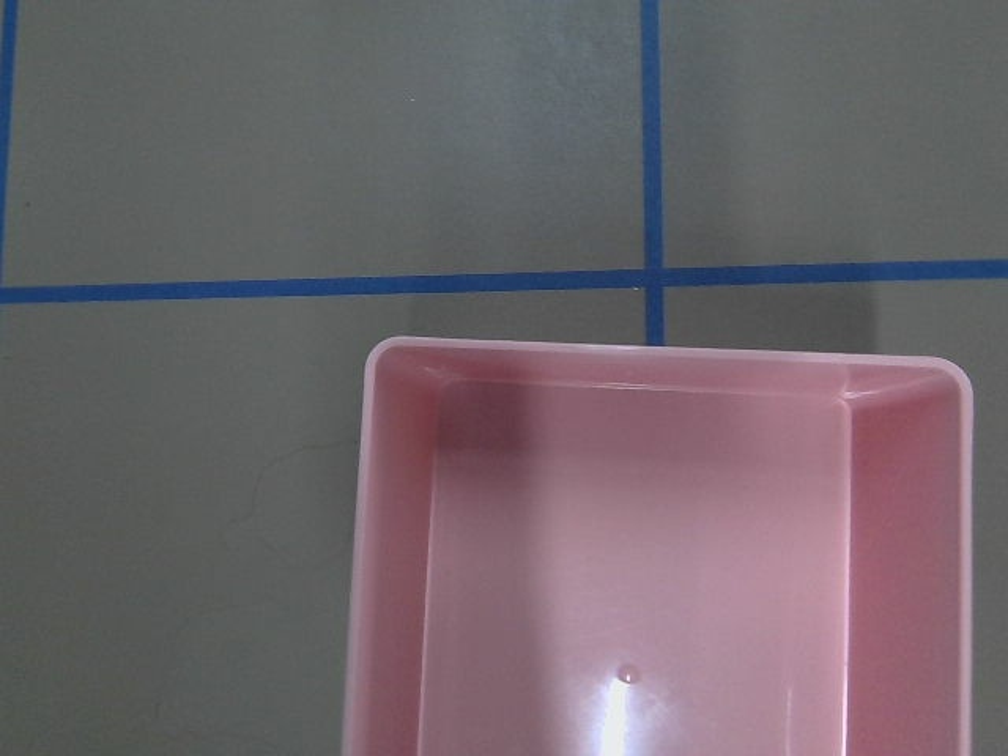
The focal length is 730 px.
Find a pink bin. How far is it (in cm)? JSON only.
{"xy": [632, 550], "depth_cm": 39.3}
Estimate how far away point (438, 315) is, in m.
0.42
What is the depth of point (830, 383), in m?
0.34
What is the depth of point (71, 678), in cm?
42.9
